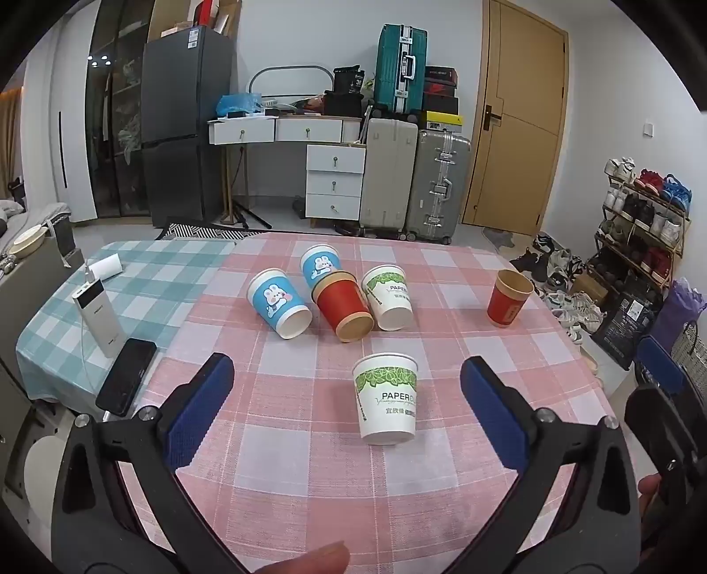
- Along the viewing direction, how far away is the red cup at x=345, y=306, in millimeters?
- roughly 392 millimeters
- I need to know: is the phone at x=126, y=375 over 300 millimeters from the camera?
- yes
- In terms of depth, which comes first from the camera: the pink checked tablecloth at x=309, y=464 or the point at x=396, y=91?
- the pink checked tablecloth at x=309, y=464
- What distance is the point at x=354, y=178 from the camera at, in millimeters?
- roughly 1758 millimeters
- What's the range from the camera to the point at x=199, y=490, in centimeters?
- roughly 19.0 centimeters
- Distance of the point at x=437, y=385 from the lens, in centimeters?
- roughly 34.4 centimeters
